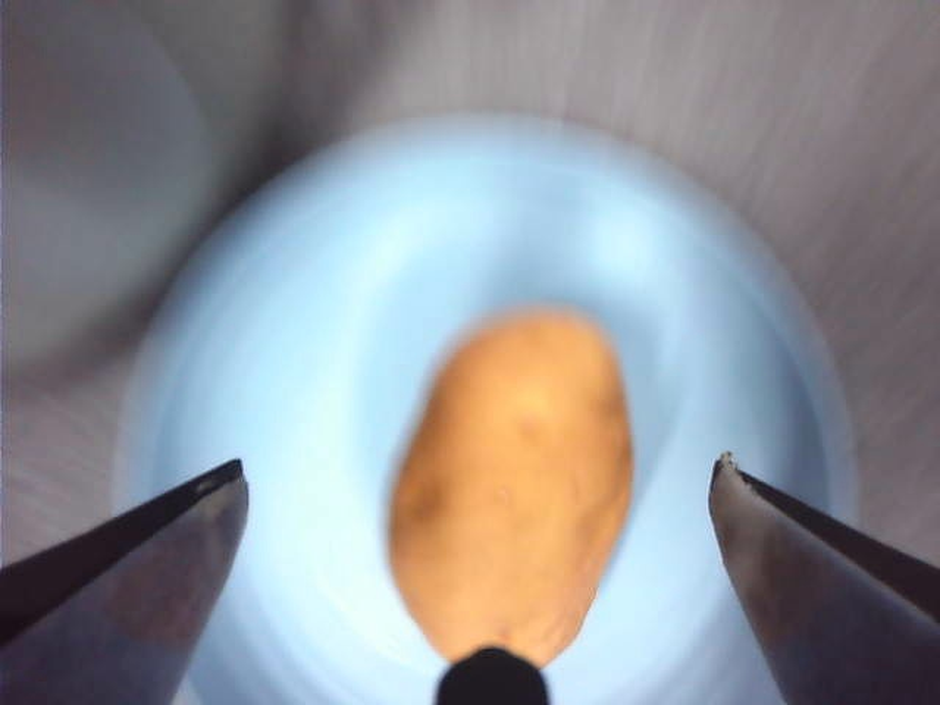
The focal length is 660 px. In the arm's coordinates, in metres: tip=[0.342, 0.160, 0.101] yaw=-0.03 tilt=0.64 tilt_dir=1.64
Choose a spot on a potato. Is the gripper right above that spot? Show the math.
Potato: pixel (513, 485)
Going straight down, the gripper lands at: (487, 486)
Offset right in the image ≈ 0.006 m
Offset up in the image ≈ 0.000 m
Image right, in the arm's axes = (cos(yaw), sin(yaw)) = (cos(-0.03), sin(-0.03)) = (1.000, -0.030)
Image up, in the arm's axes = (-sin(yaw), cos(yaw)) = (0.030, 1.000)
Move = offset right · image right + offset up · image up = 0.006 · (1.000, -0.030) + 0.000 · (0.030, 1.000) = (0.006, 0.000) m
Target = tip + move = (0.342, 0.160) + (0.006, 0.000) = (0.348, 0.160) m
Length of the move = √(0.006² + 0.000²) = 0.006 m
Lined up (within 0.02 m)? 0.006 < 0.02, so yes
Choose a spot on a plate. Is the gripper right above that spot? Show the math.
Plate: pixel (293, 367)
Going straight down, the gripper lands at: (487, 486)
Offset right in the image ≈ -0.068 m
Offset up in the image ≈ 0.042 m
Image right, in the arm's axes = (cos(yaw), sin(yaw)) = (cos(-0.03), sin(-0.03)) = (1.000, -0.030)
Image up, in the arm's axes = (-sin(yaw), cos(yaw)) = (0.030, 1.000)
Move = offset right · image right + offset up · image up = -0.068 · (1.000, -0.030) + 0.042 · (0.030, 1.000) = (-0.067, 0.044) m
Target = tip + move = (0.342, 0.160) + (-0.067, 0.044) = (0.275, 0.204) m
Length of the move = √((-0.067)² + 0.044²) = 0.080 m
Lined up (within 0.02 m)? 0.080 ≥ 0.02, so no
